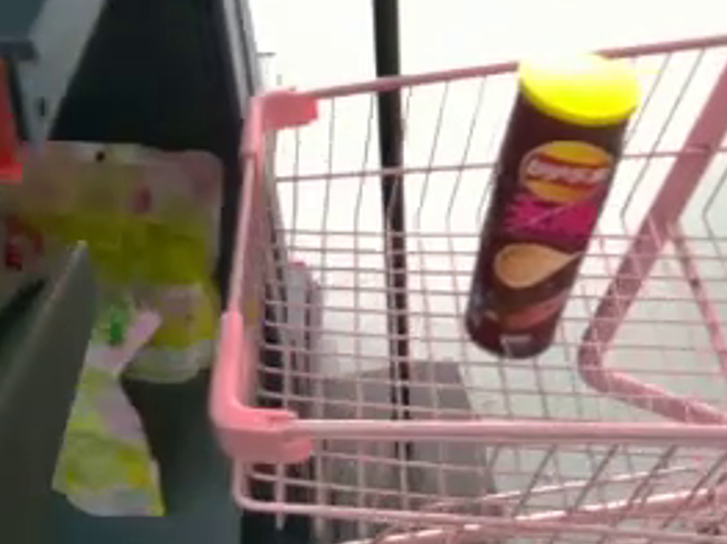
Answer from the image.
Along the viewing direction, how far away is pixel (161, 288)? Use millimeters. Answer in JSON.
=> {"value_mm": 653}
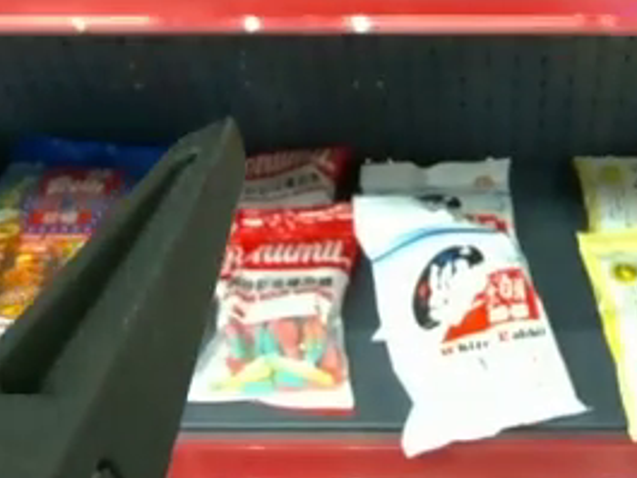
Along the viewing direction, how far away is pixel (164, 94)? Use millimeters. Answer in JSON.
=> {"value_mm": 743}
